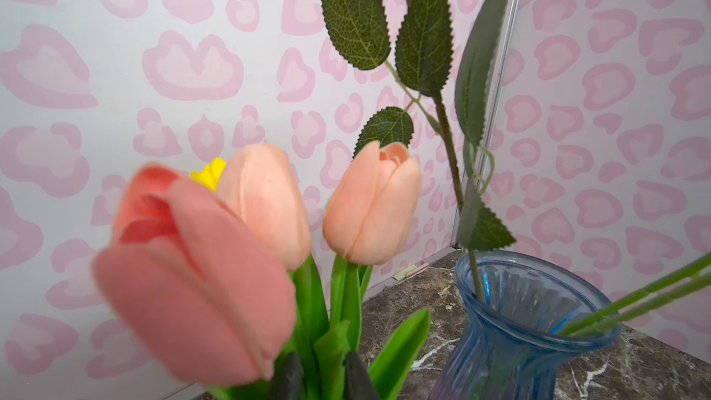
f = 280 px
If a pointer moved straight across the picture from left to right, would it pass the salmon-pink tulip at (374, 198) before the pink tulip at (259, 178)? Return JSON.
Answer:
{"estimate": "no"}
Suppose I rotate this shot 90° clockwise to make it portrait. Will the salmon-pink tulip at (374, 198) sit lower or higher in the frame than the pink tulip at (259, 178)? Return JSON.
Answer:
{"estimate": "lower"}
